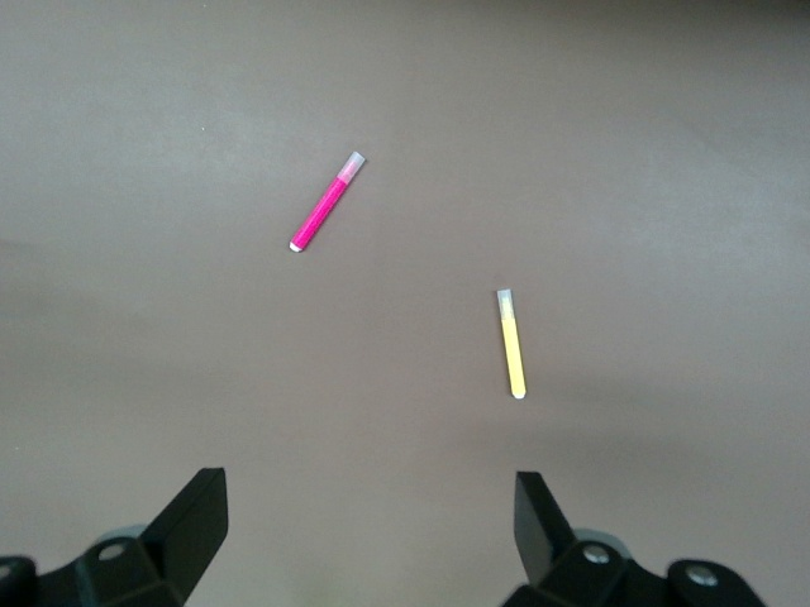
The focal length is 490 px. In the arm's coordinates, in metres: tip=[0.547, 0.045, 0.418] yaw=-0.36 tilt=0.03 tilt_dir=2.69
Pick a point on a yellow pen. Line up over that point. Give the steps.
Yellow pen: at (504, 296)
Spot straight below the gripper: (408, 315)
Error right in the image ≈ 0.113 m
Error up in the image ≈ 0.022 m
Image right, in the arm's axes = (cos(yaw), sin(yaw)) = (cos(-0.36), sin(-0.36)) = (0.936, -0.352)
Image up, in the arm's axes = (-sin(yaw), cos(yaw)) = (0.352, 0.936)
Move = error right * image right + error up * image up = 0.113 * (0.936, -0.352) + 0.022 * (0.352, 0.936) = (0.114, -0.019) m
New position = tip + move = (0.547, 0.045) + (0.114, -0.019) = (0.661, 0.026) m
Distance to move = sqrt(0.114^2 + (-0.019)^2) = 0.116 m
Lined up before the move (within 0.02 m)? 0.116 >= 0.02, so no
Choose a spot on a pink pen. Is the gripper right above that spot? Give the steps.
Pink pen: at (310, 226)
Spot straight below the gripper: (408, 315)
Error right in the image ≈ -0.110 m
Error up in the image ≈ 0.105 m
Image right, in the arm's axes = (cos(yaw), sin(yaw)) = (cos(-0.36), sin(-0.36)) = (0.936, -0.352)
Image up, in the arm's axes = (-sin(yaw), cos(yaw)) = (0.352, 0.936)
Move = error right * image right + error up * image up = -0.110 * (0.936, -0.352) + 0.105 * (0.352, 0.936) = (-0.066, 0.137) m
New position = tip + move = (0.547, 0.045) + (-0.066, 0.137) = (0.481, 0.182) m
Distance to move = sqrt((-0.066)^2 + 0.137^2) = 0.152 m
Lined up (within 0.02 m)? 0.152 >= 0.02, so no
